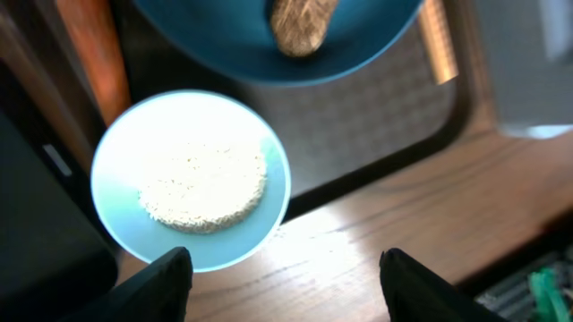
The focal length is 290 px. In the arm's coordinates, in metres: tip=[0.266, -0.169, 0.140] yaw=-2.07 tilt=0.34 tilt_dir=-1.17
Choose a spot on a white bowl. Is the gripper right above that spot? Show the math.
White bowl: at (193, 179)
Where the gripper would land: (250, 172)
Error right in the image: about -0.041 m
Error up in the image: about -0.004 m
Image right, in the arm's axes = (cos(yaw), sin(yaw)) = (cos(-2.07), sin(-2.07)) = (-0.479, -0.878)
Image up, in the arm's axes = (-sin(yaw), cos(yaw)) = (0.878, -0.479)
Move = error right * image right + error up * image up = -0.041 * (-0.479, -0.878) + (-0.004) * (0.878, -0.479) = (0.016, 0.038) m
Target = tip + move = (0.266, -0.169) + (0.016, 0.038) = (0.282, -0.131) m
Distance to move = sqrt(0.016^2 + 0.038^2) = 0.041 m
Lined up (within 0.02 m)? 0.041 >= 0.02, so no
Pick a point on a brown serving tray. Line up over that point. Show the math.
Brown serving tray: at (376, 125)
Where the gripper would land: (250, 172)
Error right in the image: about 0.108 m
Error up in the image: about 0.035 m
Image right, in the arm's axes = (cos(yaw), sin(yaw)) = (cos(-2.07), sin(-2.07)) = (-0.479, -0.878)
Image up, in the arm's axes = (-sin(yaw), cos(yaw)) = (0.878, -0.479)
Move = error right * image right + error up * image up = 0.108 * (-0.479, -0.878) + 0.035 * (0.878, -0.479) = (-0.021, -0.112) m
Target = tip + move = (0.266, -0.169) + (-0.021, -0.112) = (0.245, -0.281) m
Distance to move = sqrt((-0.021)^2 + (-0.112)^2) = 0.114 m
Lined up already (within 0.02 m)? 0.114 >= 0.02, so no
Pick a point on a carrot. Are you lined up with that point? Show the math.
Carrot: at (89, 54)
Where the gripper would land: (250, 172)
Error right in the image: about -0.097 m
Error up in the image: about 0.080 m
Image right, in the arm's axes = (cos(yaw), sin(yaw)) = (cos(-2.07), sin(-2.07)) = (-0.479, -0.878)
Image up, in the arm's axes = (-sin(yaw), cos(yaw)) = (0.878, -0.479)
Move = error right * image right + error up * image up = -0.097 * (-0.479, -0.878) + 0.080 * (0.878, -0.479) = (0.117, 0.047) m
Target = tip + move = (0.266, -0.169) + (0.117, 0.047) = (0.383, -0.122) m
Distance to move = sqrt(0.117^2 + 0.047^2) = 0.126 m
Lined up (within 0.02 m)? 0.126 >= 0.02, so no
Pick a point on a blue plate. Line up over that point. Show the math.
Blue plate: at (260, 54)
Where the gripper would land: (250, 172)
Error right in the image: about 0.008 m
Error up in the image: about 0.086 m
Image right, in the arm's axes = (cos(yaw), sin(yaw)) = (cos(-2.07), sin(-2.07)) = (-0.479, -0.878)
Image up, in the arm's axes = (-sin(yaw), cos(yaw)) = (0.878, -0.479)
Move = error right * image right + error up * image up = 0.008 * (-0.479, -0.878) + 0.086 * (0.878, -0.479) = (0.072, -0.048) m
Target = tip + move = (0.266, -0.169) + (0.072, -0.048) = (0.338, -0.217) m
Distance to move = sqrt(0.072^2 + (-0.048)^2) = 0.087 m
Lined up already (within 0.02 m)? 0.087 >= 0.02, so no
